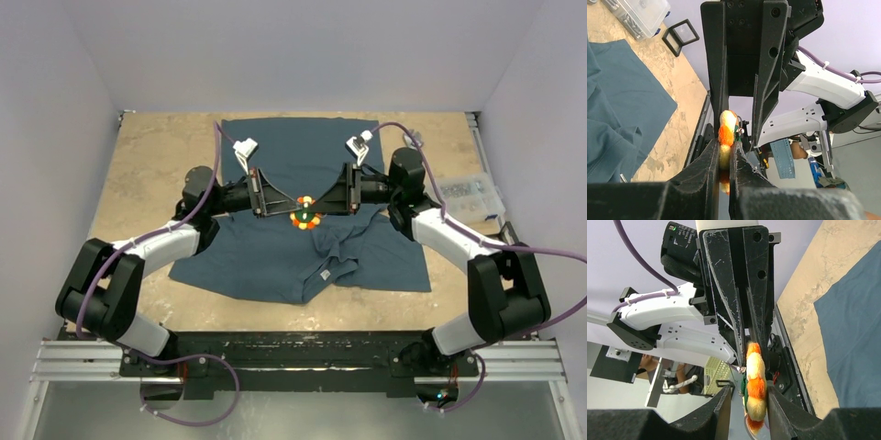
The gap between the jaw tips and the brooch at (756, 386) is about 1.7 centimetres.
